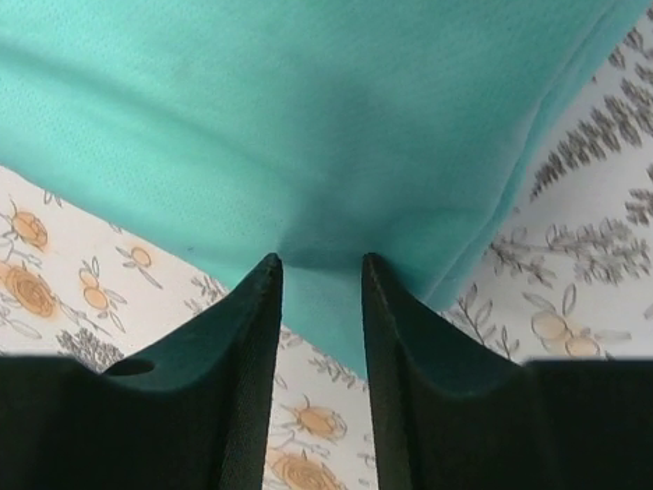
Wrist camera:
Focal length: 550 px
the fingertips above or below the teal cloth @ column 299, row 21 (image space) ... below
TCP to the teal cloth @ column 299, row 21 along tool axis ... 1.7 centimeters
